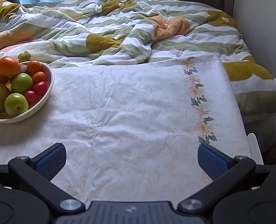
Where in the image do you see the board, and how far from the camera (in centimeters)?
(141, 106), 42.0 centimeters

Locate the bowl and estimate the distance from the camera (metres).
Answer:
(46, 95), 0.396 metres

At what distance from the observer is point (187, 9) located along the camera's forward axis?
112.2 cm

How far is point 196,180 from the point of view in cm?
31.6

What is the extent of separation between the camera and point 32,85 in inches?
16.65

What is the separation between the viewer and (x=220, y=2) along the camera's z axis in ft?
4.229

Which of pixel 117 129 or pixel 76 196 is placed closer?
pixel 76 196

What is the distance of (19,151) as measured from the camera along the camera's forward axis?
0.347m

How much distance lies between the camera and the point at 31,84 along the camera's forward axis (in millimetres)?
419

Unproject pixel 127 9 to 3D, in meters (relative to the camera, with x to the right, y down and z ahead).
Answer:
(-0.060, -0.588, 1.077)

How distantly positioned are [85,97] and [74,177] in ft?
0.589

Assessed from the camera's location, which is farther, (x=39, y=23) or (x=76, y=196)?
(x=39, y=23)

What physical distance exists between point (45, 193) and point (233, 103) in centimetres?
41.5

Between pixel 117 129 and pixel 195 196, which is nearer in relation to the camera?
pixel 195 196

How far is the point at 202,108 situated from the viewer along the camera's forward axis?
413 millimetres

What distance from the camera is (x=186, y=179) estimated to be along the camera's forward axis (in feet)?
1.046

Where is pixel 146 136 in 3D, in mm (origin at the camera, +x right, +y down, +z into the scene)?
(15, 44, 374)

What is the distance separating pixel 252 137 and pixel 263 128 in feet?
1.316

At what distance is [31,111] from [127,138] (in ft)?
0.646
